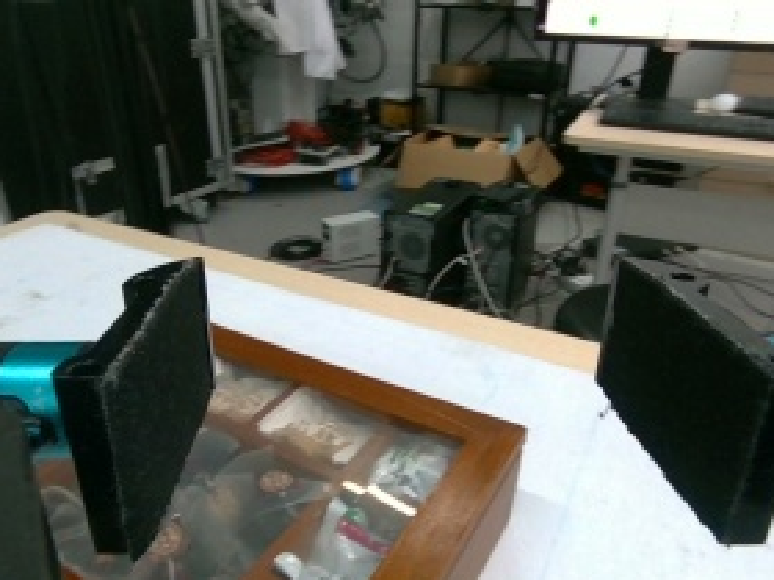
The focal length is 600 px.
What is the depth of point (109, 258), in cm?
64.1
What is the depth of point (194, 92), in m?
2.517
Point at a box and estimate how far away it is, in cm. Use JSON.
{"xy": [443, 153], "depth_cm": 263.1}
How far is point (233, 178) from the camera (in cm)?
287.5
